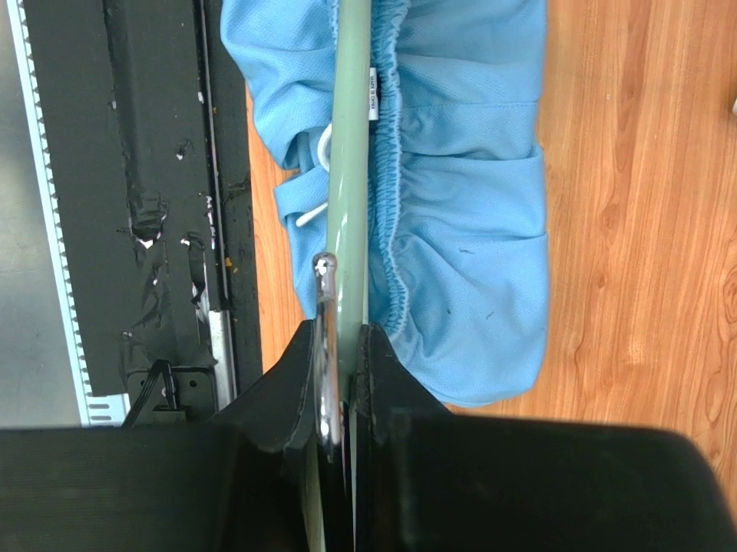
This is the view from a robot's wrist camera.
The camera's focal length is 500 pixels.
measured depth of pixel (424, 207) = 0.336 meters
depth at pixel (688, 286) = 0.384 meters
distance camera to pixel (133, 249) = 0.363 meters
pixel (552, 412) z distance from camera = 0.410 meters
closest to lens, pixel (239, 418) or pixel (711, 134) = pixel (239, 418)
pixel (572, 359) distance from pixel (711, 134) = 0.187 meters
